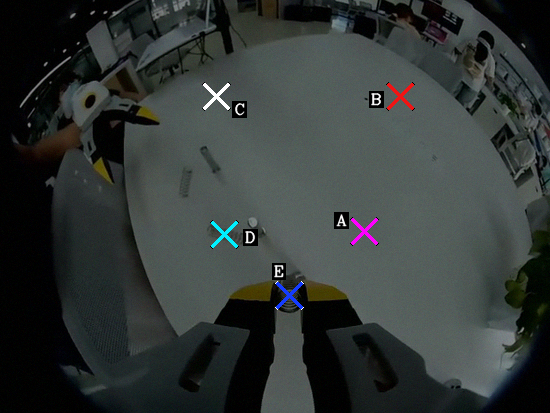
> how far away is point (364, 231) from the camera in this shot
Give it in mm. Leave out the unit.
246
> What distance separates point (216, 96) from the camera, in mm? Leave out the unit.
373
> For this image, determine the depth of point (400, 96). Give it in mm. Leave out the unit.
381
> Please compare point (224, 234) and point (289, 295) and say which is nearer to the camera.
point (289, 295)
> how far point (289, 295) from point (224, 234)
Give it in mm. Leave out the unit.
170
